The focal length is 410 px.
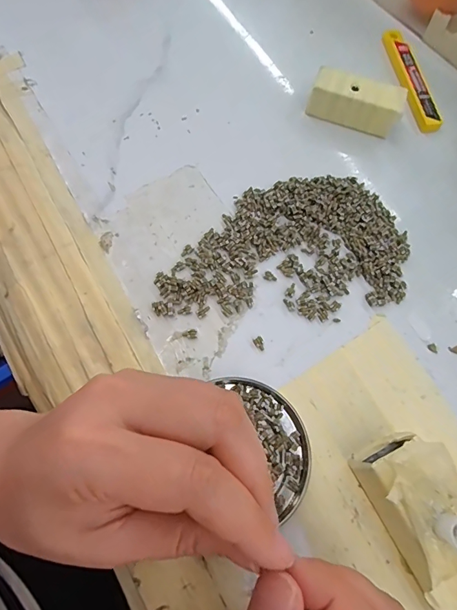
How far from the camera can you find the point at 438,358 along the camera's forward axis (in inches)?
9.89

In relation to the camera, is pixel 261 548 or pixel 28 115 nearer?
pixel 261 548

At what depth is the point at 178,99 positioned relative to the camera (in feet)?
1.026

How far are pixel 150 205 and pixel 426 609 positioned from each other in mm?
276

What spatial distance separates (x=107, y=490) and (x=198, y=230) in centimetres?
18.2

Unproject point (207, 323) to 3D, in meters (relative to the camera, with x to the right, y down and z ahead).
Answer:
(-0.013, 0.011, 0.250)

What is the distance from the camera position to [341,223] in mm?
277

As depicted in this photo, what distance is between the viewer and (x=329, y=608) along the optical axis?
0.443 ft

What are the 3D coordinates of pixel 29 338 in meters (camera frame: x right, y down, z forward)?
(-0.115, 0.019, 0.236)

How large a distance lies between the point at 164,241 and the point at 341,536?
0.198m

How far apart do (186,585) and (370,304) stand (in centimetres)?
18.7

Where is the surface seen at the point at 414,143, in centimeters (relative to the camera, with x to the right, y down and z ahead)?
(14.3, -12.4, 31.4)

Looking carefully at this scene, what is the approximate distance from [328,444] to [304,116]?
241mm

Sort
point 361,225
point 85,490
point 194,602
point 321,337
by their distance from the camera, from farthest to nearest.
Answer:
point 361,225 → point 321,337 → point 194,602 → point 85,490

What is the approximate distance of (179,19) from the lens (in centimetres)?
34.5

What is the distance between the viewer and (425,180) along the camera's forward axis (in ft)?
1.005

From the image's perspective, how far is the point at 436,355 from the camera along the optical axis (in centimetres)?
25.2

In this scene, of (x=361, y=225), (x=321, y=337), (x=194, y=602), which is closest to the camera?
(x=194, y=602)

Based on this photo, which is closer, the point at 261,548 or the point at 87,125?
the point at 261,548

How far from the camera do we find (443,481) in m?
0.194

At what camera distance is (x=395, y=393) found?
0.242m

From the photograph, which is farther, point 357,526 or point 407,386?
point 407,386

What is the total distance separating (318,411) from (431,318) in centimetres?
9.8
